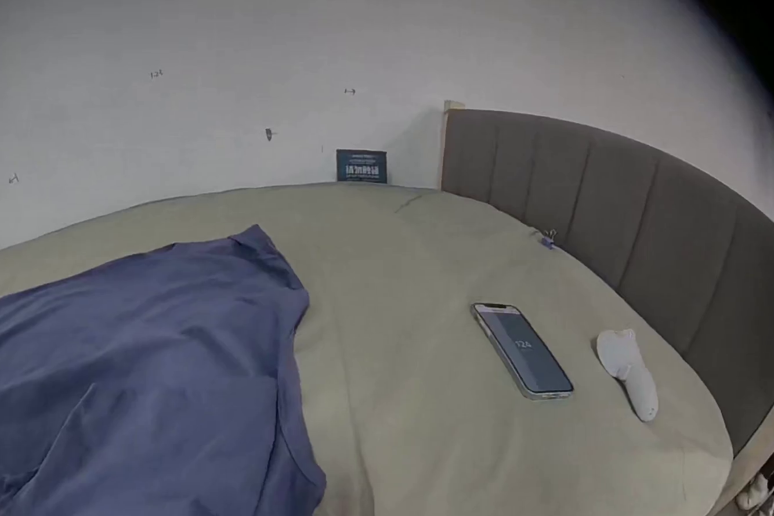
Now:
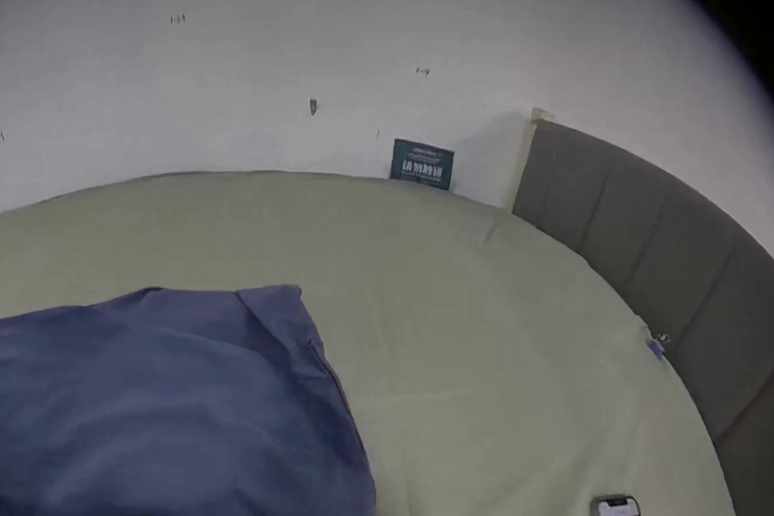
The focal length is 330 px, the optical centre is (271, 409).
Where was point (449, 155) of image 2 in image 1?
[383, 155]
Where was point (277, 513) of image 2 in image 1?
[256, 303]
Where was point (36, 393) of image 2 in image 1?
[112, 293]
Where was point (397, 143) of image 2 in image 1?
[339, 152]
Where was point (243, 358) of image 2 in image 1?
[234, 260]
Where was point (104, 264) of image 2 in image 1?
[135, 247]
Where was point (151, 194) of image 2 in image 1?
[153, 212]
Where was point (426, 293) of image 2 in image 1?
[346, 233]
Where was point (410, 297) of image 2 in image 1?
[334, 236]
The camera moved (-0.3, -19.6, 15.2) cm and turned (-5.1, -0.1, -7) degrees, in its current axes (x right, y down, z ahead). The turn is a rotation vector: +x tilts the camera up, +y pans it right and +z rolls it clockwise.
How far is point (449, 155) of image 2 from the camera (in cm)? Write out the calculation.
In image 1: (383, 155)
Lens distortion: too large to triangulate
Estimated depth ≈ 64.2 cm
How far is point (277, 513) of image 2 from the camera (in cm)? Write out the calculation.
In image 1: (256, 303)
Lens distortion: small
With the camera's turn undone = (256, 303) rotated by (5.1, 0.1, 7) degrees = (271, 269)
Shift in y = 269 − 513 = -244 px
Pixels from centre = 269 − 409 = -140 px
Depth = (focal length × move down − pixels from centre × move ahead) / shift = (330 × (-19.6) − (-140) × 15.2) / (-244) = (-6468 − (-2128)) / (-244) = -4340 / (-244) = 17.8 cm
